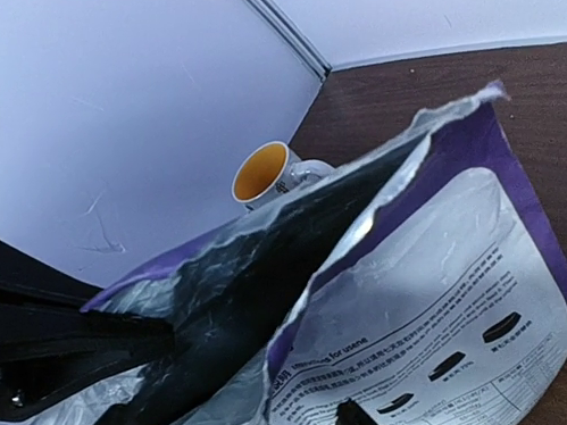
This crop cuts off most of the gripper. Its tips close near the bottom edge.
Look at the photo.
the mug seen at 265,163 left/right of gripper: Right
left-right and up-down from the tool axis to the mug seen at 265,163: Right by 1.7 in, then down by 1.6 in
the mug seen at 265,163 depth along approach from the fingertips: 15.7 in
